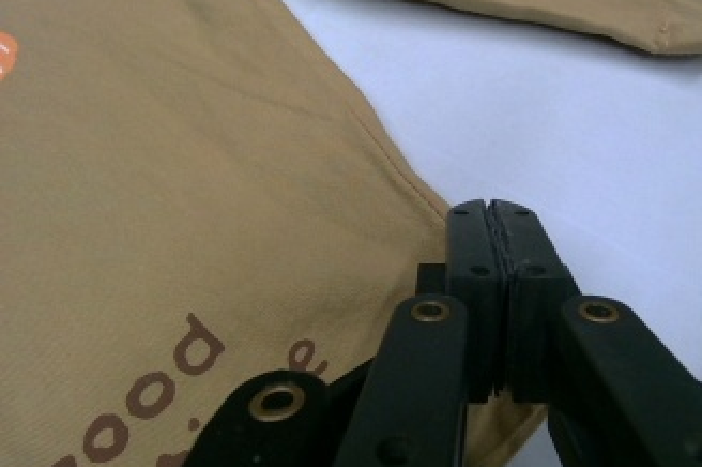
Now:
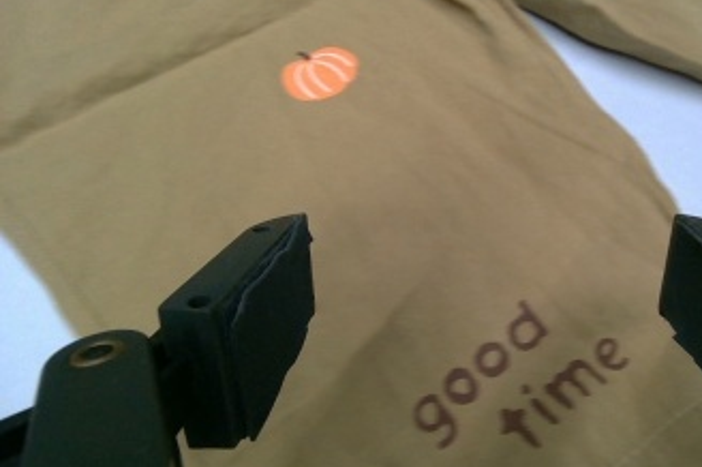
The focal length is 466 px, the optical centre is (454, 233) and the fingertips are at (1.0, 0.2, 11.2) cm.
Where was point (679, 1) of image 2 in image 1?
out of view
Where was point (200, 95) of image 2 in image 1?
out of view
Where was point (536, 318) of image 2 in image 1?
[209, 332]
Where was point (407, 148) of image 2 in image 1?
[73, 147]
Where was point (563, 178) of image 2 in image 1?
[267, 152]
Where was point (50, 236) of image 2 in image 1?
out of view
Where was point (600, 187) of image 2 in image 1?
[312, 155]
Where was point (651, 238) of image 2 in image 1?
[371, 209]
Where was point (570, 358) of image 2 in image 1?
[251, 374]
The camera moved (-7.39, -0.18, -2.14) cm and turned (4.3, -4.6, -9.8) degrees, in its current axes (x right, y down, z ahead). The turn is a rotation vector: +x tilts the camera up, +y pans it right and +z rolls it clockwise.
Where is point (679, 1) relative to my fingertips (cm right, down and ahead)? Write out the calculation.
Same point in image 1: out of view, so can't triangulate
Depth by eye ≈ 20.7 cm
Right of the camera = (x - centre x) × depth / focal length = (679 - 454) × 20.7 / 466 = 10.0 cm
Down from the camera = (y - centre y) × depth / focal length = (1 - 233) × 20.7 / 466 = -10.3 cm
From the fingertips = (right, down, depth) - fingertips = (10.0, -10.3, 20.7) - (1.0, 0.2, 11.2) = (9.0, -10.5, 9.5) cm
Would the fingertips close on that exact spot? no
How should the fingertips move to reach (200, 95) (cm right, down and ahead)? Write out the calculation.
Same point in image 1: out of view, so can't triangulate
Depth by eye ≈ 16.6 cm
Right of the camera = (x - centre x) × depth / focal length = (200 - 454) × 16.6 / 466 = -9.0 cm
Down from the camera = (y - centre y) × depth / focal length = (95 - 233) × 16.6 / 466 = -4.9 cm
From the fingertips = (right, down, depth) - fingertips = (-9.0, -4.9, 16.6) - (1.0, 0.2, 11.2) = (-10.0, -5.1, 5.4) cm
Would the fingertips close on that exact spot? no
